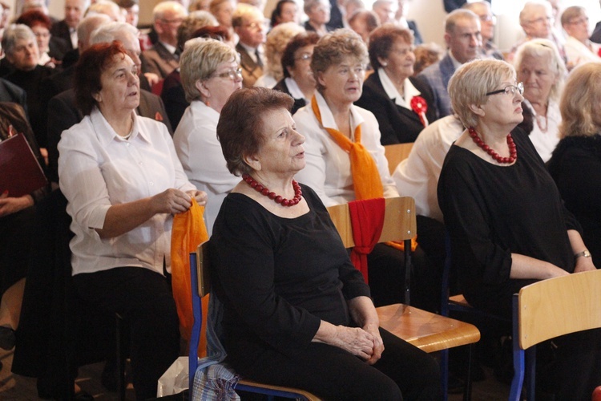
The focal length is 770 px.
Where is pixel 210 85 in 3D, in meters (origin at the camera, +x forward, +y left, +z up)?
(3.31, 0.39, 0.49)

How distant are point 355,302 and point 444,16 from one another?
866 centimetres

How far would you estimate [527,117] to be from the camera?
12.4ft

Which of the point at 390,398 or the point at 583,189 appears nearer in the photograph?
the point at 390,398

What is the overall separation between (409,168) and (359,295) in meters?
1.31

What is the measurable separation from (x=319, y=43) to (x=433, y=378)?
186 centimetres

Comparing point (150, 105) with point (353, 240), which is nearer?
point (353, 240)

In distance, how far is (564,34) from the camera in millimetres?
8516

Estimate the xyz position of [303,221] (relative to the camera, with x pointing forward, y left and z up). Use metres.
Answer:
(2.23, -0.01, -0.06)

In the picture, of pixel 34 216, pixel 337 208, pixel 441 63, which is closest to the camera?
pixel 337 208

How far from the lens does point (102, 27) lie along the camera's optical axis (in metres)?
3.72

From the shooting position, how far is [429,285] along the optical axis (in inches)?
132

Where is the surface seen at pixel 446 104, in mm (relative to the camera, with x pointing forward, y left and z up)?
(5113, -967, 633)

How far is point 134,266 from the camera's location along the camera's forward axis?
9.21 ft

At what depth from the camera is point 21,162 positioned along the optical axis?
3217mm

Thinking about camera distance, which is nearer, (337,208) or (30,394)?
(337,208)

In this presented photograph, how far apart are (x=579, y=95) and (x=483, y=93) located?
60 centimetres

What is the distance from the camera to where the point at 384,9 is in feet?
26.7

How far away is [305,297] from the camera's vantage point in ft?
7.19

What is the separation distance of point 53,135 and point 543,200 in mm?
1965

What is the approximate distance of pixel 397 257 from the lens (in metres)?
3.16

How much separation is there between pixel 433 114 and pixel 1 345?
10.2 feet

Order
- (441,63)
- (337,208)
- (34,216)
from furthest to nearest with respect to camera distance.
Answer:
(441,63) > (34,216) > (337,208)
